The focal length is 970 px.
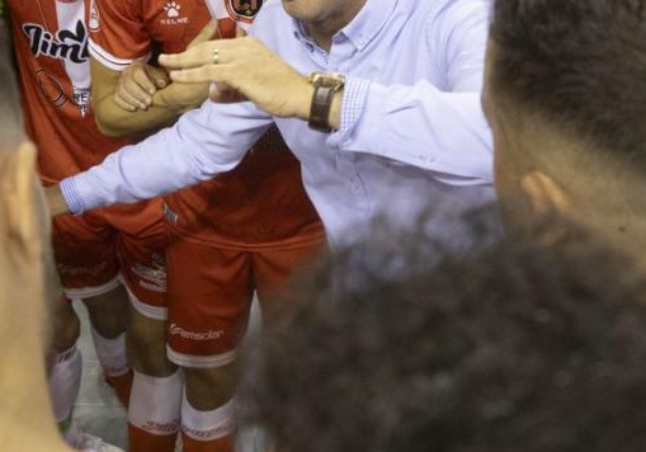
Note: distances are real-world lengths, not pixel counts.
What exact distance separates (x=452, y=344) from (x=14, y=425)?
54cm

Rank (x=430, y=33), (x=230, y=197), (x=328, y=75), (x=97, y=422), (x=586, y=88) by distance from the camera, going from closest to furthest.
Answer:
(x=586, y=88) → (x=328, y=75) → (x=430, y=33) → (x=230, y=197) → (x=97, y=422)

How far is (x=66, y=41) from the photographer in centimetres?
330

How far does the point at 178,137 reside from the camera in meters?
2.64

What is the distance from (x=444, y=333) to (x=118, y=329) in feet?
10.8

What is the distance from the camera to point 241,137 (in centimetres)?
260

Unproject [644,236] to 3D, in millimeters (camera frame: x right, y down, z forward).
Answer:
(417, 11, 1284)

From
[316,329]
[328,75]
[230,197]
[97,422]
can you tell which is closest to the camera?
[316,329]

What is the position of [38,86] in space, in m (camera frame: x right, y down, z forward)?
(-1.03, -0.50, 3.44)

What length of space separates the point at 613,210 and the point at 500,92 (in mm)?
223

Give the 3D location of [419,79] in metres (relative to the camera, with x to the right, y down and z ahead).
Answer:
(0.26, -0.40, 2.61)

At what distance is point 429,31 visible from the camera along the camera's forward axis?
2602mm

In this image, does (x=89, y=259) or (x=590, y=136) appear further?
(x=89, y=259)

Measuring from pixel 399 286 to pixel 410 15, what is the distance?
201 centimetres

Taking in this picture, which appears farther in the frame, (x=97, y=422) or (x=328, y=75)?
(x=97, y=422)

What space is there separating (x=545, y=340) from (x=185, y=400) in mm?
2897

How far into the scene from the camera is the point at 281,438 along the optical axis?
742mm

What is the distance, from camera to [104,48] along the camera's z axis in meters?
3.04

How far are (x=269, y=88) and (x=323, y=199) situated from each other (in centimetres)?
62

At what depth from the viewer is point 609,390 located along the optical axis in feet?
2.09

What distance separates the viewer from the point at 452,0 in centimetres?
260

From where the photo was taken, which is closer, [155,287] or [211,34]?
[211,34]

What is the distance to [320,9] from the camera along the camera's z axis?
8.33ft
